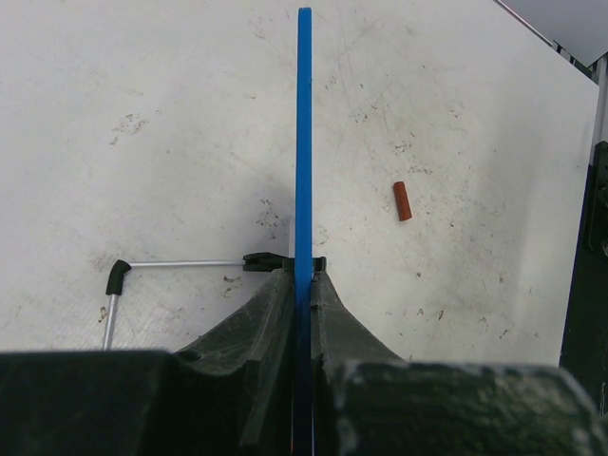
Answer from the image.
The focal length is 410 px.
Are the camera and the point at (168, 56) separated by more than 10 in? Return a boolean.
true
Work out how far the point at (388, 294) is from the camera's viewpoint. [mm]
387 mm
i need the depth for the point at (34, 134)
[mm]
325 mm
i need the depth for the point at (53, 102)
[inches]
13.3 in
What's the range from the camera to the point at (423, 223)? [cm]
43.0 cm
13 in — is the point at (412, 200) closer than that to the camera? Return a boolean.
false
